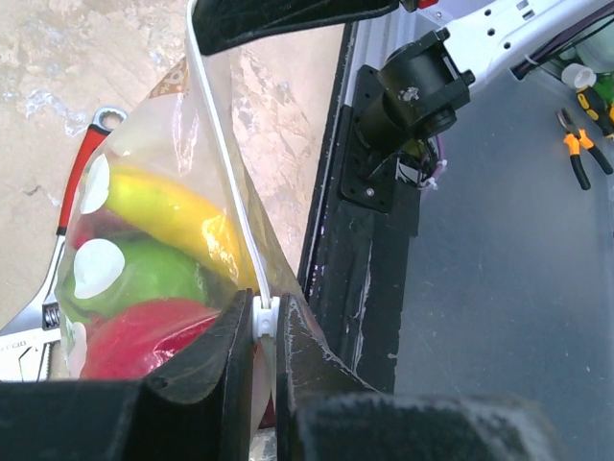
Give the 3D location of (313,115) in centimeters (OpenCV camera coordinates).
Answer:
(0.7, -13.9, 50.3)

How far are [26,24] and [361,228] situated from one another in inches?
15.52

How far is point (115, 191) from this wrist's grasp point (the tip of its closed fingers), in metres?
0.094

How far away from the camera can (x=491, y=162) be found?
0.606m

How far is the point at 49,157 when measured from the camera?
357 millimetres

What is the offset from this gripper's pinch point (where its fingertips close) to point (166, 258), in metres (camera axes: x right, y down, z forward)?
(-0.047, -0.013, 0.028)

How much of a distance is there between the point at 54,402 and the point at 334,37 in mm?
596

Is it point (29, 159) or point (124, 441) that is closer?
point (124, 441)

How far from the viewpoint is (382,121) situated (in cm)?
46.5

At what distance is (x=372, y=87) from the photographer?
54.3 cm

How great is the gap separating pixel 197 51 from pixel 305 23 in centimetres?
4.4

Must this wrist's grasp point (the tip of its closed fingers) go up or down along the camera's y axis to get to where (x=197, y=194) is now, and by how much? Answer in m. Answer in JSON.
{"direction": "up", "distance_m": 0.041}

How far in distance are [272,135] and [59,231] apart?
24.0 cm

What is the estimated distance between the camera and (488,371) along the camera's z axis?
494 millimetres

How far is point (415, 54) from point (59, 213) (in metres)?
0.352

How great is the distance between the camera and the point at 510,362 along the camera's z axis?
1.684 feet

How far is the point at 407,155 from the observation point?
1.755 ft

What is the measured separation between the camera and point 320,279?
43.7cm

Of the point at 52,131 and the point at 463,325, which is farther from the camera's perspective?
the point at 463,325

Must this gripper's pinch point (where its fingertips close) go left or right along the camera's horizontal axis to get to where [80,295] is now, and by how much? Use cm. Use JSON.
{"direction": "left", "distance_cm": 8.5}

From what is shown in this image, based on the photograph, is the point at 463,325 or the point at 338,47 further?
the point at 338,47

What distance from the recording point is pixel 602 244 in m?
0.665

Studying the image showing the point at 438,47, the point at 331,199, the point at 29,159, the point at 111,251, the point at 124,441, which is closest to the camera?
the point at 124,441

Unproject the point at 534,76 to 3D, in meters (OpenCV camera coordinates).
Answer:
(0.390, -0.264, 0.723)

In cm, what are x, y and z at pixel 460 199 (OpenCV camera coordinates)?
(20.2, -4.1, 55.7)

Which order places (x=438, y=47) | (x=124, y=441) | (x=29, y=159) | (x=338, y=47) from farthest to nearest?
(x=338, y=47) → (x=438, y=47) → (x=29, y=159) → (x=124, y=441)

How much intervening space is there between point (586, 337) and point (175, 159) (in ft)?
2.064
